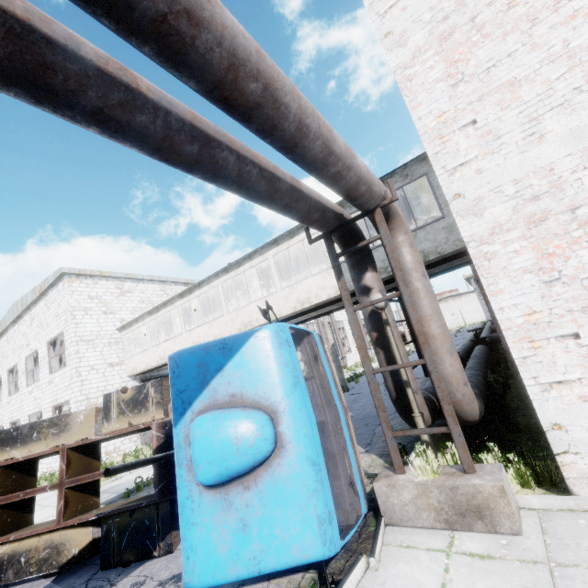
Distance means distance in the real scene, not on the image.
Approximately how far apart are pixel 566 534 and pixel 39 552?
8.51m

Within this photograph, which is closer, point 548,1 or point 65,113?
point 65,113

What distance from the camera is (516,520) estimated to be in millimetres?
3576

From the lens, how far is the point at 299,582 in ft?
12.4

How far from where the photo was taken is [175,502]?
18.4 feet

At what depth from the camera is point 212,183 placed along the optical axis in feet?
11.0

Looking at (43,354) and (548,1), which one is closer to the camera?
(548,1)

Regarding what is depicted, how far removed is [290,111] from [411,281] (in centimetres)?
377

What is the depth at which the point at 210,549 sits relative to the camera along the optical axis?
3295mm

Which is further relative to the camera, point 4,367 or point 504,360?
point 4,367

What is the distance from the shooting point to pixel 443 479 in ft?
13.5

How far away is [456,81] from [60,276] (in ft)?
68.5

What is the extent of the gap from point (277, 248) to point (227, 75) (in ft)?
31.8

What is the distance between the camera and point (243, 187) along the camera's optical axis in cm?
354

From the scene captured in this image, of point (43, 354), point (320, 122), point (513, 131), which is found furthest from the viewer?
point (43, 354)

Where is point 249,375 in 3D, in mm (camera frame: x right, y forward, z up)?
(-599, 3949, -1092)

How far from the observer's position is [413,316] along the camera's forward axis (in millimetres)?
4574

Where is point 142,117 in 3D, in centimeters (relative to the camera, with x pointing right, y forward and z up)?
(-123, 239, 144)

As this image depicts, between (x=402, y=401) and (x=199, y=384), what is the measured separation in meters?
3.68

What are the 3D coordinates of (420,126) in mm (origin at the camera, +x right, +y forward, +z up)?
(2211, 5145, 2934)

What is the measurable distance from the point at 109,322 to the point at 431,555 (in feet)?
65.3

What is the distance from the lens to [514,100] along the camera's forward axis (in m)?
4.41

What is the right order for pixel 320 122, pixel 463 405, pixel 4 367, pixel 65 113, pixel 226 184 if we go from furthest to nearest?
pixel 4 367, pixel 463 405, pixel 226 184, pixel 320 122, pixel 65 113
